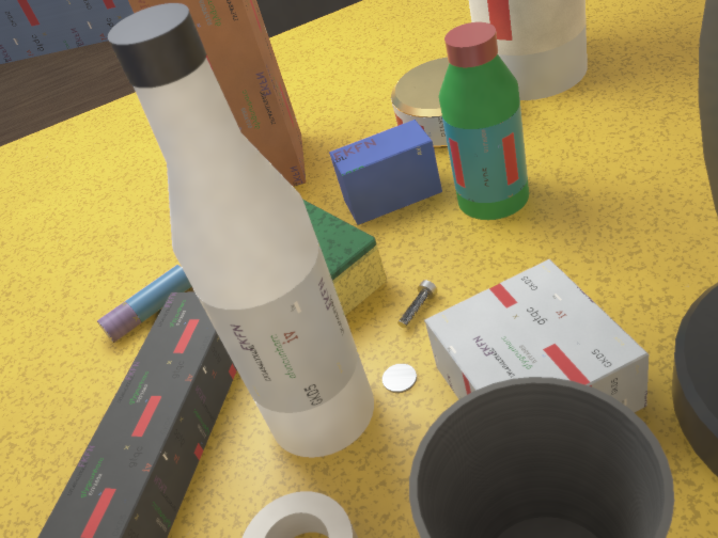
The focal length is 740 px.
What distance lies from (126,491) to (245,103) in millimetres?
284

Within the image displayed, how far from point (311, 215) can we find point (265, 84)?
0.351 feet

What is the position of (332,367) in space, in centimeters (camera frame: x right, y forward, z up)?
(-1.3, 35.7, -4.8)

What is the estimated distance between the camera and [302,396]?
357 mm

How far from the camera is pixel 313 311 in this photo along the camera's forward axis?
33.2 centimetres

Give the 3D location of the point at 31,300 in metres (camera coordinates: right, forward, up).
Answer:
(-0.243, 0.552, -0.023)

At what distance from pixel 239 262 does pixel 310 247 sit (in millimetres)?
36

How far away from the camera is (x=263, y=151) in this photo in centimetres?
55.6

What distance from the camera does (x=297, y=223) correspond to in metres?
0.310

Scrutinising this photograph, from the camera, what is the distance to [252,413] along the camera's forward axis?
42.3 cm

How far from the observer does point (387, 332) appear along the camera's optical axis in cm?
44.4

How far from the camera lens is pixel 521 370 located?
1.146ft

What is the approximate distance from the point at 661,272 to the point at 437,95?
0.221m

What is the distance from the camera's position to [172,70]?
25.9 cm

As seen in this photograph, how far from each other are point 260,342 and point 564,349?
0.472 ft

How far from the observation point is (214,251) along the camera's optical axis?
298 millimetres

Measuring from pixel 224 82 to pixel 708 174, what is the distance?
336 millimetres

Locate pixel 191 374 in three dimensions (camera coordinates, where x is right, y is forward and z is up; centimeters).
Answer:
(-9.1, 40.6, -5.8)
